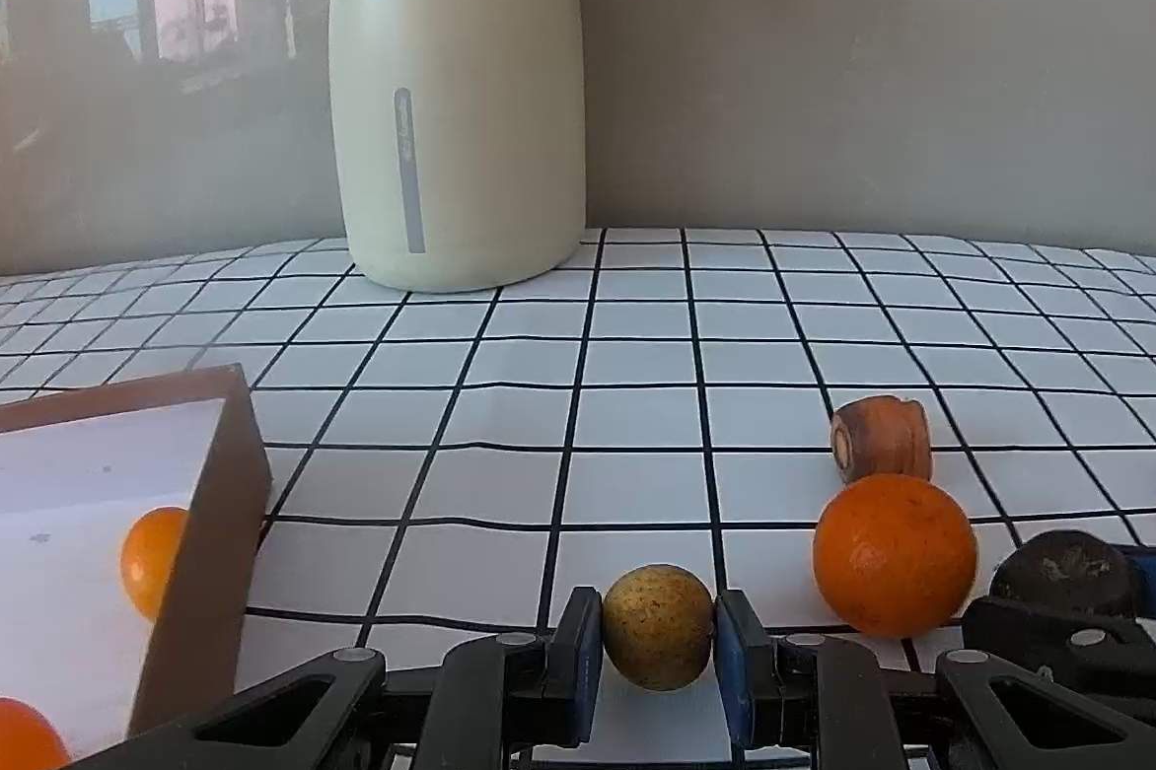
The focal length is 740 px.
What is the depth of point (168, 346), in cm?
31.4
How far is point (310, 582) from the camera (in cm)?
19.3
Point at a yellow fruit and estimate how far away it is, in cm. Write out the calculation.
Position in the image: (658, 625)
Endpoints: (656, 692), (660, 564)
Size in the image = √((660 − 656)² + (692 − 564)²) = 128 px
True size ≈ 2.5 cm
Depth = focal length × true size ÷ size in the image = 740 × 2.5 ÷ 128 = 14.5 cm
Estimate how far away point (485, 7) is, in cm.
28.6
